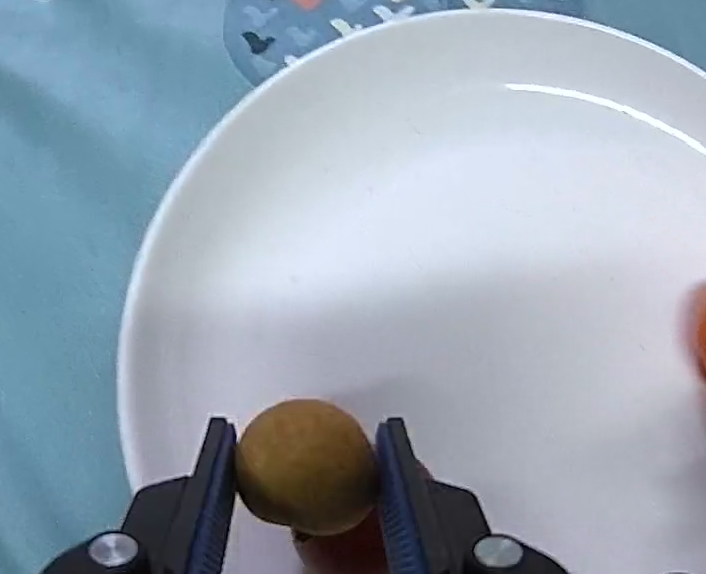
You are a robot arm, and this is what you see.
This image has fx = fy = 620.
### closer to camera: the surface at (302, 15) or the surface at (320, 429)?
the surface at (320, 429)

### Out of the surface at (320, 42) and the surface at (475, 454), which is closer in?
the surface at (475, 454)

### For this image, determine the depth of the surface at (542, 70).
approximately 0.219m

